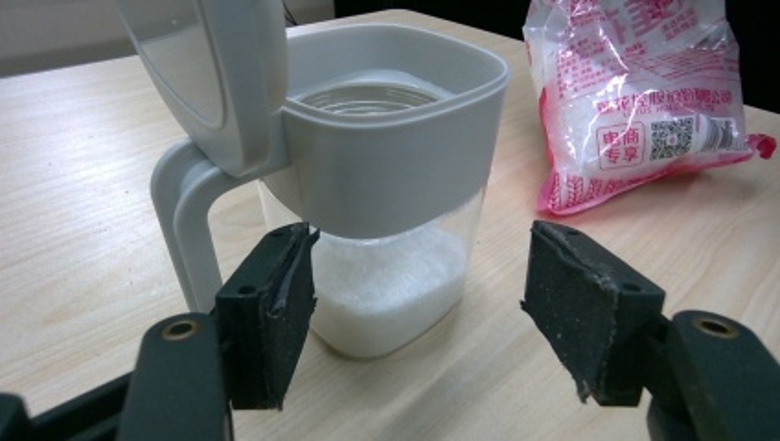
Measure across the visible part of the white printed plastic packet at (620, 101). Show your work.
Actual size ≈ 12.7 cm
Endpoints: (539, 108), (740, 91)
Apparent size = √((740 - 539)² + (108 - 91)²) = 202 px
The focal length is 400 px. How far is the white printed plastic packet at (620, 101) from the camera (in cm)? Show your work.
Depth = focal length · actual size / apparent size = 400 · 12.7 / 202 = 25.1 cm
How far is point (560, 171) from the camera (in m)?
0.23
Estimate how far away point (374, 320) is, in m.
0.15
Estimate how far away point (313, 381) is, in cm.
15.3
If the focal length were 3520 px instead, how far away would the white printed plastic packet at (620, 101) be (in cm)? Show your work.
Depth = focal length · actual size / apparent size = 3520 · 12.7 / 202 = 221.3 cm
